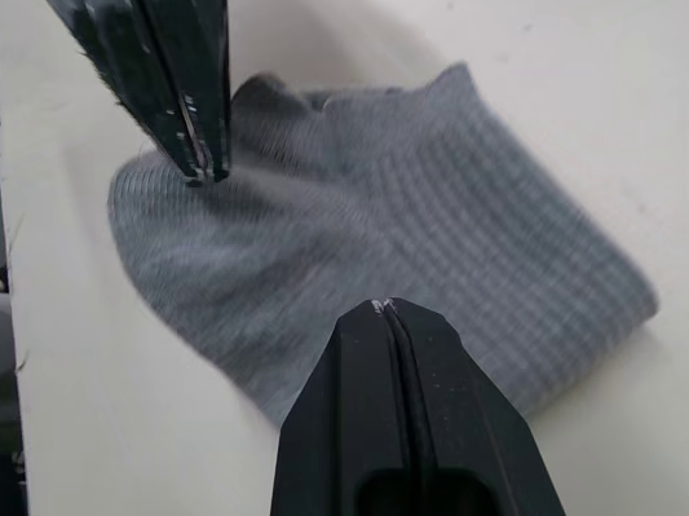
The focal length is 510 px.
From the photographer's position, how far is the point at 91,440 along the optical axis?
4.54 inches

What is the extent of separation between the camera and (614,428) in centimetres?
10.4

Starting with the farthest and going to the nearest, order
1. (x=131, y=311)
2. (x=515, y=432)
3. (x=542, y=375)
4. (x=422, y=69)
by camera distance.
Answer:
(x=422, y=69), (x=131, y=311), (x=542, y=375), (x=515, y=432)

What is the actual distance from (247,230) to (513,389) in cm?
7.1

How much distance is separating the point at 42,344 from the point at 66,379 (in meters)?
0.013

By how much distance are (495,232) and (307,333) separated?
5.2 cm

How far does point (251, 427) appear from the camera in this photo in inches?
4.35

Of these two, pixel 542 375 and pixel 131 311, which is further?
pixel 131 311

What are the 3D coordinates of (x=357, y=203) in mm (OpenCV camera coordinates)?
(3, -14, 132)

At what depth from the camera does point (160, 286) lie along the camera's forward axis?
0.120m

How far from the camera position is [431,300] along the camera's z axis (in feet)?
0.389

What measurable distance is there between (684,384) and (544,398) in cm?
3.2

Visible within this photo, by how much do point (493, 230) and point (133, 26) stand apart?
88mm

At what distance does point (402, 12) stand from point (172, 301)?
13.3 centimetres

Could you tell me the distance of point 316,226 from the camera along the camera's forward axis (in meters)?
0.125

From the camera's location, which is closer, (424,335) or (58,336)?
(424,335)

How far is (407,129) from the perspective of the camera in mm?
139

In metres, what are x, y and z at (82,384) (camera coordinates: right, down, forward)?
(-0.064, 0.031, 0.122)

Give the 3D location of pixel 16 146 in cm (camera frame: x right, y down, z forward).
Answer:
(-11.1, -3.8, 16.8)

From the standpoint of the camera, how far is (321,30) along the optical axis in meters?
0.182

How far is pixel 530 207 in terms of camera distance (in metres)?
0.123

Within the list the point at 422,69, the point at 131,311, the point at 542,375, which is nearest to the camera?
the point at 542,375
